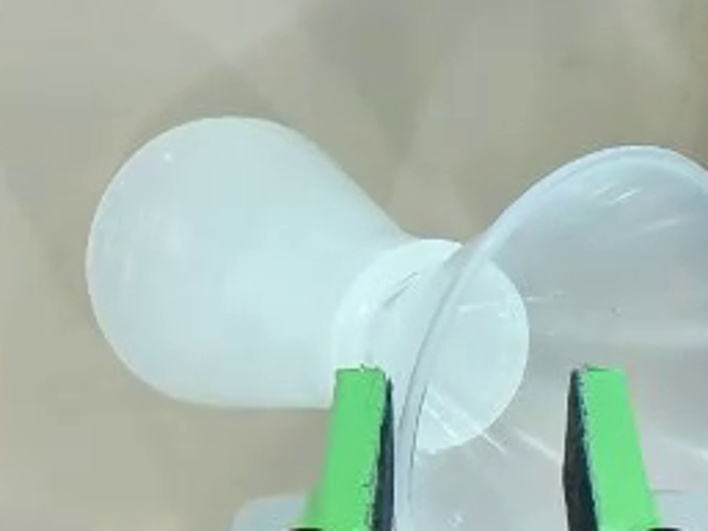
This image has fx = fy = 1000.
(1) checking depth order, the spot at (103, 127) or the spot at (577, 59) nearer the camera?
Solution: the spot at (103, 127)
(2) Estimate how far from the lens the spot at (323, 12) is. Answer in centimetres.
Solution: 37.2 centimetres
(3) Please give distance of the spot at (185, 39) from the spot at (103, 127). Answer in centimetres.
Solution: 4.4 centimetres
(4) Distance between the spot at (141, 394) and the spot at (122, 488) please
Answer in centimetres.
Solution: 3.7 centimetres
(5) Range to the spot at (114, 408), in centimetres?
Solution: 35.7 centimetres
(6) Please compute the straight-line distance between the spot at (114, 408) and the spot at (323, 12). Answer in centimetres.
Solution: 16.8 centimetres
